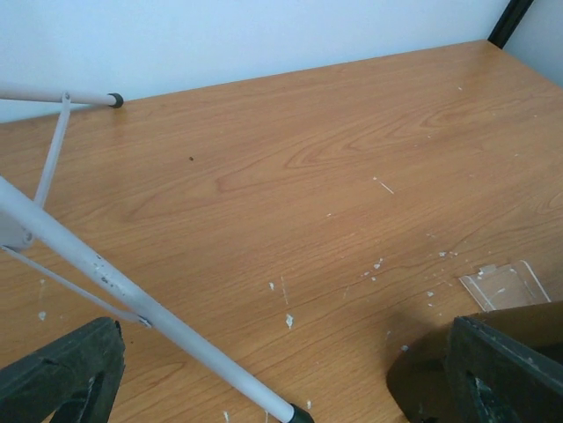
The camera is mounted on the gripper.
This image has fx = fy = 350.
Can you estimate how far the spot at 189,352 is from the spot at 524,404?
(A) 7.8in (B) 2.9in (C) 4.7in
(A)

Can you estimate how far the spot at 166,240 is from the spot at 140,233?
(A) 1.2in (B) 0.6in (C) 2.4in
(A)

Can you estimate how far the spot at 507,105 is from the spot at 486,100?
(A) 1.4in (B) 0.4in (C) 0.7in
(A)

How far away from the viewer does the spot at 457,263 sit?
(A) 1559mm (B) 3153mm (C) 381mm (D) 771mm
(C)

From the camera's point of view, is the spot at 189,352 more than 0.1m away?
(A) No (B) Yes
(B)

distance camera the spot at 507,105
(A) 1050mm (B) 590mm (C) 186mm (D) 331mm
(B)

